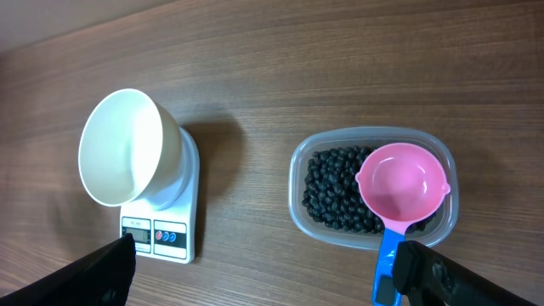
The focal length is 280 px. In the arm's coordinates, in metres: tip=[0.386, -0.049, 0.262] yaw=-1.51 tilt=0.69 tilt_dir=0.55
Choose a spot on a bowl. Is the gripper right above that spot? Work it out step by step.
Bowl: pixel (363, 136)
Going straight down, the gripper lands at: (343, 218)
Error right in the picture ≈ 0.024 m
Error up in the picture ≈ 0.085 m
Picture right, in the arm's axes = (cos(yaw), sin(yaw)) = (cos(-1.51), sin(-1.51)) = (0.061, -0.998)
Picture up, in the arm's axes = (-sin(yaw), cos(yaw)) = (0.998, 0.061)
Move = error right · picture right + error up · picture up = 0.024 · (0.061, -0.998) + 0.085 · (0.998, 0.061) = (0.086, -0.019) m
New position = tip + move = (0.386, -0.049) + (0.086, -0.019) = (0.472, -0.068) m
Distance to move = √(0.086² + (-0.019)²) = 0.088 m
Lined up (within 0.02 m)? 0.088 ≥ 0.02, so no
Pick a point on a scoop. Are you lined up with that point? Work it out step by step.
Scoop: pixel (401, 175)
Going straight down, the gripper lands at: (343, 218)
Error right in the picture ≈ 0.059 m
Error up in the picture ≈ 0.044 m
Picture right, in the arm's axes = (cos(yaw), sin(yaw)) = (cos(-1.51), sin(-1.51)) = (0.061, -0.998)
Picture up, in the arm's axes = (-sin(yaw), cos(yaw)) = (0.998, 0.061)
Move = error right · picture right + error up · picture up = 0.059 · (0.061, -0.998) + 0.044 · (0.998, 0.061) = (0.048, -0.056) m
New position = tip + move = (0.386, -0.049) + (0.048, -0.056) = (0.434, -0.105) m
Distance to move = √(0.048² + (-0.056)²) = 0.074 m
Lined up (within 0.02 m)? 0.074 ≥ 0.02, so no
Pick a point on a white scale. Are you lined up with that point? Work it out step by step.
White scale: pixel (157, 217)
Going straight down, the gripper lands at: (343, 218)
Error right in the picture ≈ -0.293 m
Error up in the picture ≈ -0.010 m
Picture right, in the arm's axes = (cos(yaw), sin(yaw)) = (cos(-1.51), sin(-1.51)) = (0.061, -0.998)
Picture up, in the arm's axes = (-sin(yaw), cos(yaw)) = (0.998, 0.061)
Move = error right · picture right + error up · picture up = -0.293 · (0.061, -0.998) + (-0.010) · (0.998, 0.061) = (-0.028, 0.292) m
New position = tip + move = (0.386, -0.049) + (-0.028, 0.292) = (0.358, 0.243) m
Distance to move = √((-0.028)² + 0.292²) = 0.293 m
Lined up (within 0.02 m)? 0.293 ≥ 0.02, so no
